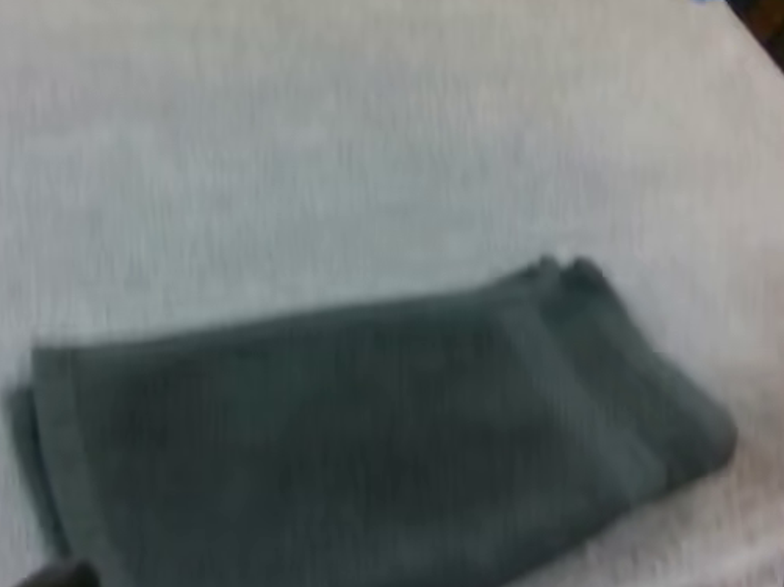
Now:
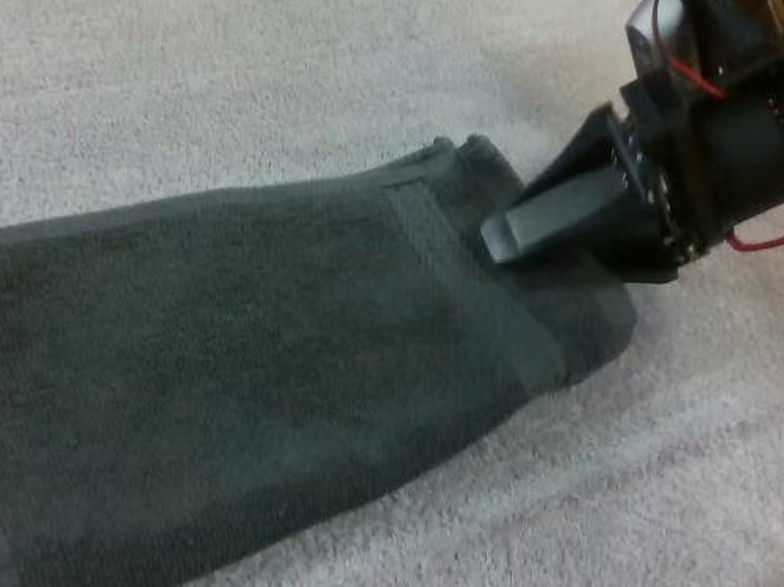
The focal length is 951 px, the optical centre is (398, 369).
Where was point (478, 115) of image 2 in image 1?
[581, 233]
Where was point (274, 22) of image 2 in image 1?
[393, 151]
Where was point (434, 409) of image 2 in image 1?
[536, 513]
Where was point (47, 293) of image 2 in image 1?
[188, 395]
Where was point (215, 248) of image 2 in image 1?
[335, 356]
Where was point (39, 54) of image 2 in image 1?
[188, 181]
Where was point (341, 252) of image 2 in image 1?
[451, 362]
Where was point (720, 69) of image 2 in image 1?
moved
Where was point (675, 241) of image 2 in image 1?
moved
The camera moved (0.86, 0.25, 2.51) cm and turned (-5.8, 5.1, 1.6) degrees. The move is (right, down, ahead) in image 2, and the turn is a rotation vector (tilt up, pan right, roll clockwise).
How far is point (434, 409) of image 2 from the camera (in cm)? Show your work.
Match in image 1: (536, 513)
Lens distortion: small
Corrected for the turn = (536, 513) rotated by (5.8, -5.1, -1.6) degrees = (452, 412)
Shift in x = 452 - 434 = 18 px
Pixels from centre = 452 - 398 = 54 px
Depth = (focal length · move right - pixels from centre · move ahead) / shift = (951 · 0.86 - 54 · 2.51) / 18 = (817.86 - 135.54) / 18 = 682.32 / 18 = 37.9 cm
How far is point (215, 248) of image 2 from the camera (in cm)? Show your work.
Match in image 1: (335, 356)
Lens distortion: small
Corrected for the turn = (335, 356) rotated by (5.8, -5.1, -1.6) degrees = (247, 262)
Shift in x = 247 - 215 = 32 px
Pixels from centre = 247 - 398 = -151 px
Depth = (focal length · move right - pixels from centre · move ahead) / shift = (951 · 0.86 - (-151) · 2.51) / 32 = (817.86 - (-379.01)) / 32 = 1196.87 / 32 = 37.4 cm
